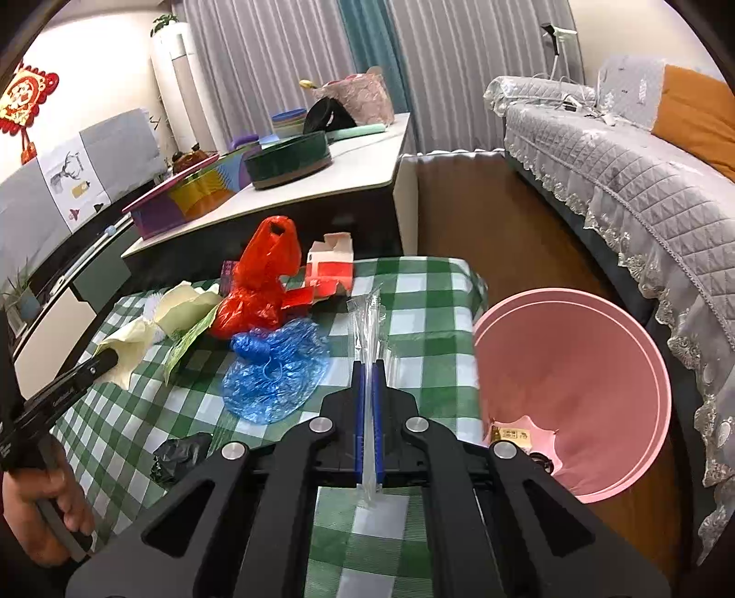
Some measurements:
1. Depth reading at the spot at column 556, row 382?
Relative to the camera, the spot at column 556, row 382 sits at a depth of 347 mm.
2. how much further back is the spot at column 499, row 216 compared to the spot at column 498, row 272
From the camera, the spot at column 499, row 216 is more distant than the spot at column 498, row 272 by 246 mm.
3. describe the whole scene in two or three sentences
A gripper is held over a table with a checkered cloth, with crumpled plastic bags, leafy scraps and a torn carton on it. A round tub sits to the right of the table, next to a couch with a quilted, lace-trimmed cover. Behind the table there's a cabinet with assorted items on top, and curtains hang along the back wall.
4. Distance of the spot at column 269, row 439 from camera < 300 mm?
Yes
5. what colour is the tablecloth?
Green and white
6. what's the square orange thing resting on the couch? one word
Cushion
